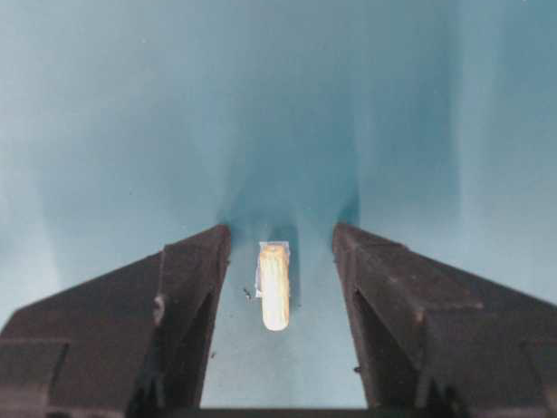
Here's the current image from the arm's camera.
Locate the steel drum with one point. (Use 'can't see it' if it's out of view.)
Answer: can't see it
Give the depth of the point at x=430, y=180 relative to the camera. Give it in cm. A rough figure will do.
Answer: around 16 centimetres
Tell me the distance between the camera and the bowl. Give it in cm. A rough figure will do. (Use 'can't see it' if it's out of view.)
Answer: can't see it
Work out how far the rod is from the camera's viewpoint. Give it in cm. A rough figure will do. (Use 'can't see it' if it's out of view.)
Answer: around 17 centimetres
